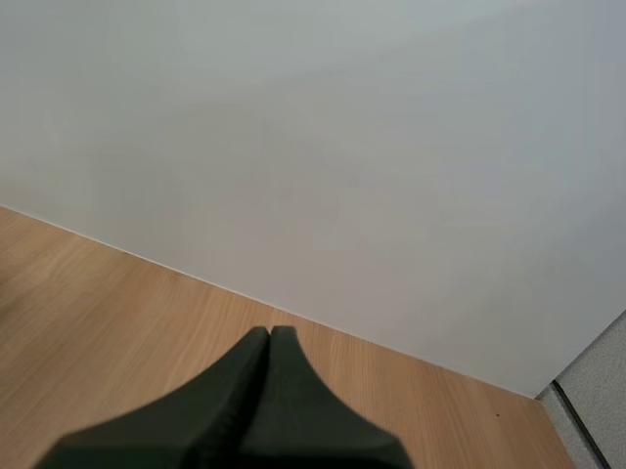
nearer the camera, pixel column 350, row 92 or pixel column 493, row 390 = pixel column 350, row 92
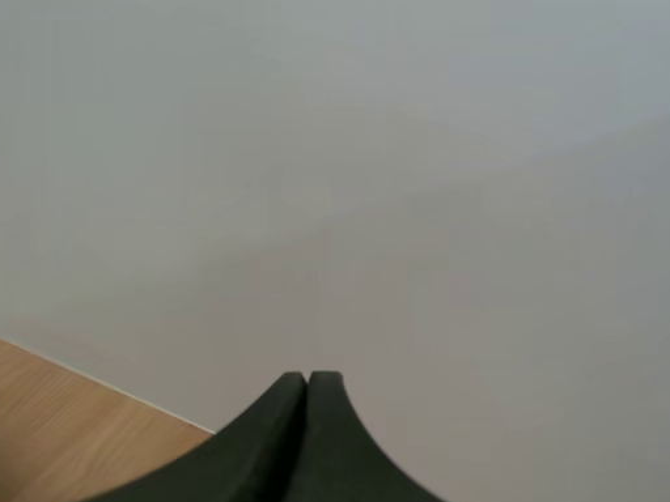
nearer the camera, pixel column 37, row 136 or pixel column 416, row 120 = pixel column 416, row 120
